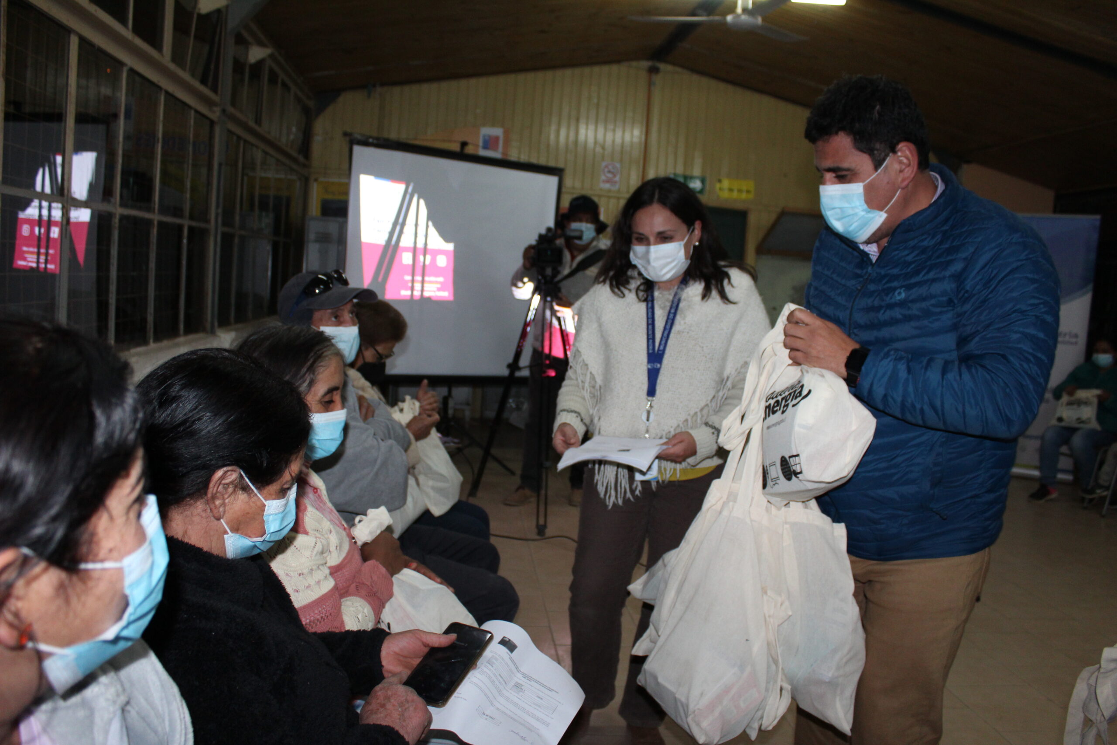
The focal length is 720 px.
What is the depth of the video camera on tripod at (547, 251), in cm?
371.3
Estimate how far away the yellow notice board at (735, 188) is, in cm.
734.0
